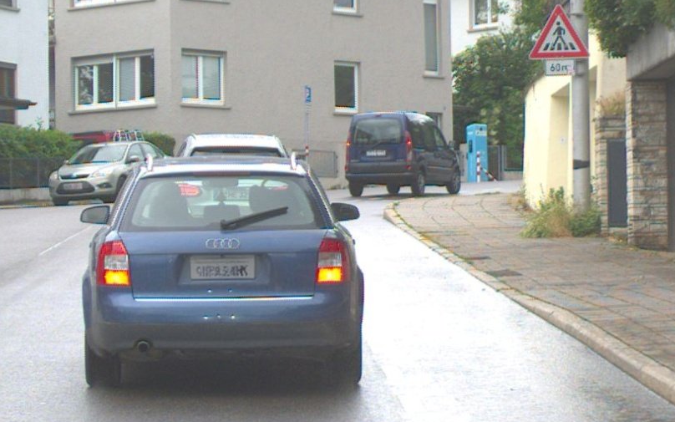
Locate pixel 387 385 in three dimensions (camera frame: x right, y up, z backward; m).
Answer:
(0.30, -1.06, -17.46)

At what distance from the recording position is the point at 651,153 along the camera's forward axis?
1418 inches

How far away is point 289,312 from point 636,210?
22588 millimetres

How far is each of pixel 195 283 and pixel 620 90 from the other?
2654cm

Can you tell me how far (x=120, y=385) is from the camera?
17.2 m

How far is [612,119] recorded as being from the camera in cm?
4242

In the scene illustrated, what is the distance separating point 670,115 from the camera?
35910 millimetres

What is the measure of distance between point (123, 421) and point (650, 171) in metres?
23.9

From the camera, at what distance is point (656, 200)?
36.0 m

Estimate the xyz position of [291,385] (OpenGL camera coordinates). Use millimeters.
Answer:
(-282, -1072, -17675)

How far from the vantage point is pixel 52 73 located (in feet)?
244

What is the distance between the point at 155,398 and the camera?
16741 millimetres

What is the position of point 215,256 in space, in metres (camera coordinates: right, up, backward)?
(-0.71, -0.26, -16.56)

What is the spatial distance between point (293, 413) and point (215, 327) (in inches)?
30.4

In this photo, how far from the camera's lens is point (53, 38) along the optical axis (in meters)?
74.4

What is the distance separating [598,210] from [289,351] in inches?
887

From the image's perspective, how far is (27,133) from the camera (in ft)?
233

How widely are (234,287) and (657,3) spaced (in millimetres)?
17464
